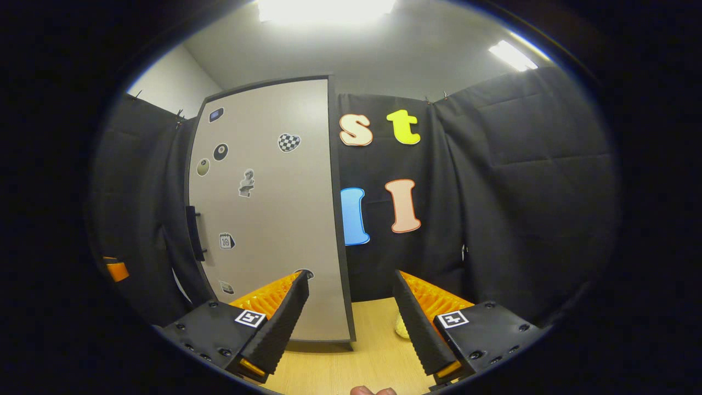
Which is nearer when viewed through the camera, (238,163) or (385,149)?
(238,163)

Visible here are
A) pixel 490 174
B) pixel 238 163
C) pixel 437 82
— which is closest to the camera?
pixel 238 163

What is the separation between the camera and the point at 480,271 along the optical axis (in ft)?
1.882

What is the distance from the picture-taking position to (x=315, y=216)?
32.8 centimetres

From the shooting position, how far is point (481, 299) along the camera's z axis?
0.520 metres

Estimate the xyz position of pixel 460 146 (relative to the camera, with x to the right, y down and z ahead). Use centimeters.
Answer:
(53.1, -30.9, 70.6)

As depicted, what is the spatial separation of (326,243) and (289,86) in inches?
16.70

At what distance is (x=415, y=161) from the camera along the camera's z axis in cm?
96.8

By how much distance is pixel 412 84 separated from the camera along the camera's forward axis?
94.0 cm

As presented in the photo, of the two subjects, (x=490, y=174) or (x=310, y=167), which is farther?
(x=490, y=174)

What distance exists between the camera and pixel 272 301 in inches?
3.43

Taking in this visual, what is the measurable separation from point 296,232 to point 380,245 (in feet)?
2.444

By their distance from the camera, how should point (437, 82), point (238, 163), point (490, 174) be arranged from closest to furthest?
point (238, 163) < point (490, 174) < point (437, 82)

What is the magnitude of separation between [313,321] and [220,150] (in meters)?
0.512

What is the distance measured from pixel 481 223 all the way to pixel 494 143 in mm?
402

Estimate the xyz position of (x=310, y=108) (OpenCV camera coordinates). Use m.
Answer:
(-0.092, -0.231, 0.327)

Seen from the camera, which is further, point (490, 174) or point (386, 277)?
point (386, 277)

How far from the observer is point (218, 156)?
30.3cm

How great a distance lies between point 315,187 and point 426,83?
1.234 metres

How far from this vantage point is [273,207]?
1.048 feet

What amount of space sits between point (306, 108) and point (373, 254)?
2.957 feet

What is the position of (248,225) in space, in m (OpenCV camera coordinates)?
(-0.213, 0.055, 0.313)

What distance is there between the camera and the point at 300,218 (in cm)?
32.5
